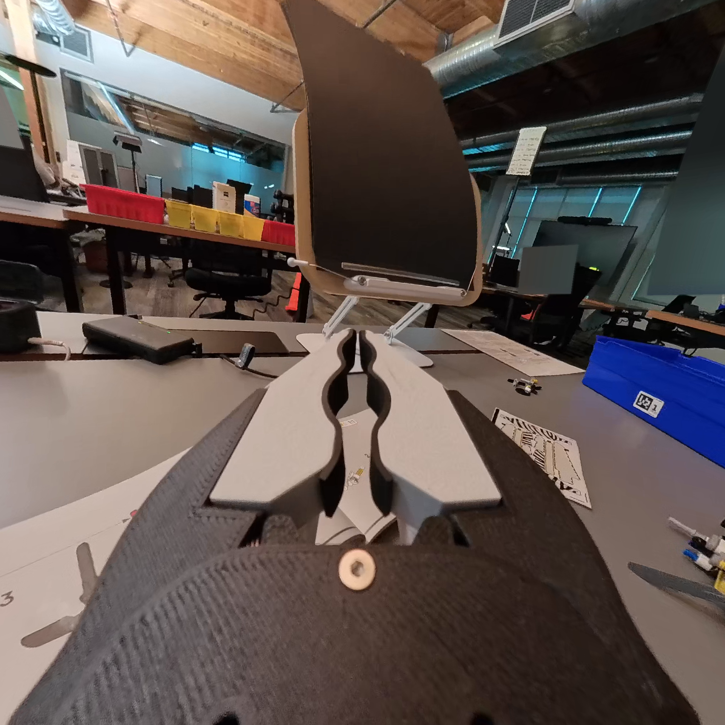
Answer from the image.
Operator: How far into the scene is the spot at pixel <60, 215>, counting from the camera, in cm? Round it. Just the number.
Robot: 127
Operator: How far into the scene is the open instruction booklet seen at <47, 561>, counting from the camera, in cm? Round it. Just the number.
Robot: 16
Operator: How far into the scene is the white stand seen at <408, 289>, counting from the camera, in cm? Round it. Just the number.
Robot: 43
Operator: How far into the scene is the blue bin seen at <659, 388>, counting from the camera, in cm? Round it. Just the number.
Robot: 49
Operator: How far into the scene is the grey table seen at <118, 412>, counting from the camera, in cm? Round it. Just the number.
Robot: 28
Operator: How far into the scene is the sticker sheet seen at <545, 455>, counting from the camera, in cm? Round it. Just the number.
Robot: 36
